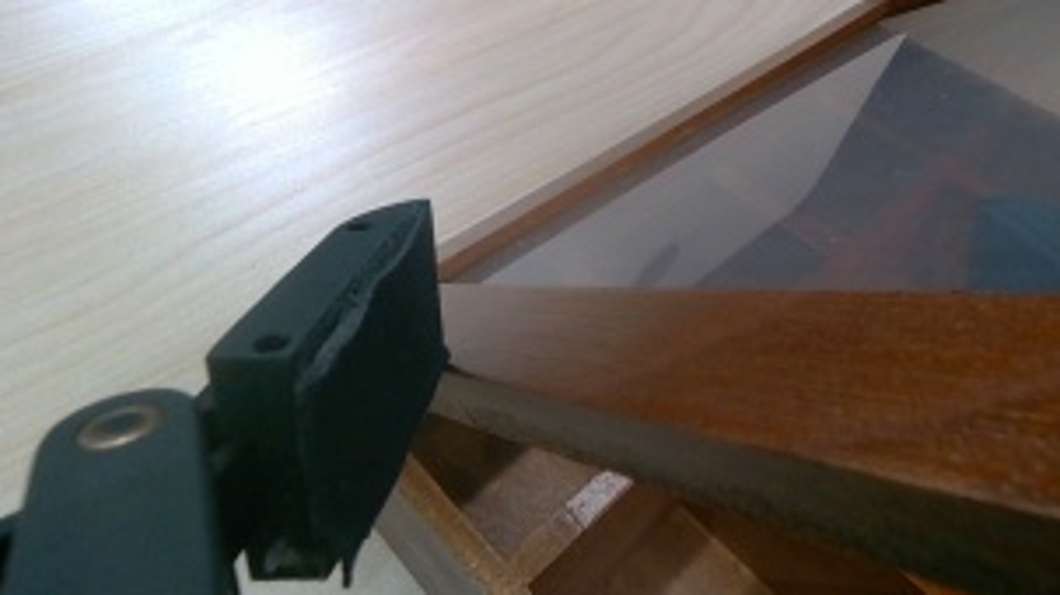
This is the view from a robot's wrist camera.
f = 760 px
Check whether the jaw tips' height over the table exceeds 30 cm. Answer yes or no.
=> no
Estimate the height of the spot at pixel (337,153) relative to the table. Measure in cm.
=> 0.0
